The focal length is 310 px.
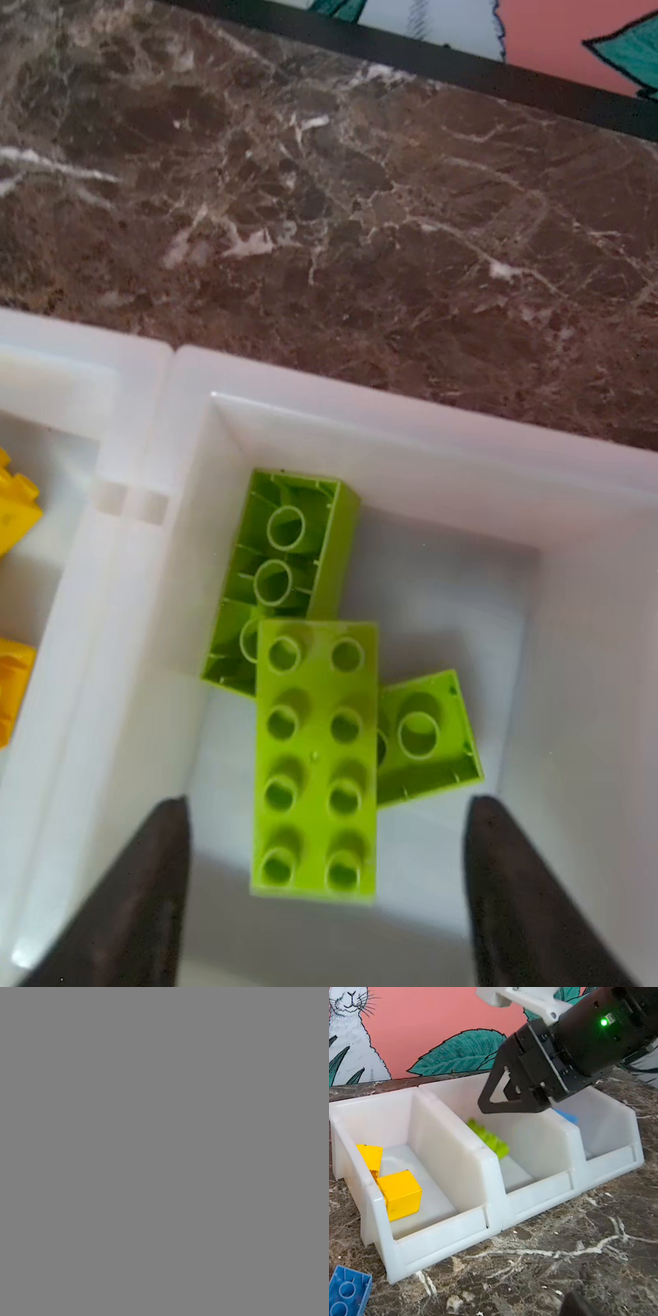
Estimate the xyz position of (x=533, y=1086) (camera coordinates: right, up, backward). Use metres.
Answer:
(0.031, 0.053, -0.289)

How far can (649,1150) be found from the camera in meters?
0.564

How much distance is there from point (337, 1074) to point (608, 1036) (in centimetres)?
43.3

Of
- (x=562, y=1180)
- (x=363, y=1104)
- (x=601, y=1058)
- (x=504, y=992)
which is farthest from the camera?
(x=562, y=1180)

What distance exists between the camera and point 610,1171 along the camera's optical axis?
432mm

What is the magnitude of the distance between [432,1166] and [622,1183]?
0.845 feet

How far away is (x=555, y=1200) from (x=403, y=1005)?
383 mm

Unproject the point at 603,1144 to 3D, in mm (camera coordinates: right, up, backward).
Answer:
(140, 10, -491)

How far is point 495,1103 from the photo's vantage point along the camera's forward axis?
1.099 feet

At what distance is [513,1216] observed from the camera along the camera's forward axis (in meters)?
0.329

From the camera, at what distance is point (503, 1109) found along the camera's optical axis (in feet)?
1.070

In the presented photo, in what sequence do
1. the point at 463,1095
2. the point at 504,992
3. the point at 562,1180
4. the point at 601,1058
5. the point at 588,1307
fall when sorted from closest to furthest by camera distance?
the point at 588,1307, the point at 601,1058, the point at 504,992, the point at 562,1180, the point at 463,1095

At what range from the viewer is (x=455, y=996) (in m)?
0.563

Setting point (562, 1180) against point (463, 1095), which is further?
point (463, 1095)

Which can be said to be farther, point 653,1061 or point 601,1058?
point 653,1061

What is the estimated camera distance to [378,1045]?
20.64 inches

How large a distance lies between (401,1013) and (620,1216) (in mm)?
430

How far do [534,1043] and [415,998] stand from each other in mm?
344

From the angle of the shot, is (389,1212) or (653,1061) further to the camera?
(653,1061)

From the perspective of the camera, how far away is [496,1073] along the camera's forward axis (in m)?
0.310

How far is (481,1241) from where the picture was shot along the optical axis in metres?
0.338

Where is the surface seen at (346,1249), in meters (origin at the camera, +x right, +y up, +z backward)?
(-0.139, -0.089, -0.280)

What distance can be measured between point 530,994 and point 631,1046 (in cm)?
9.8
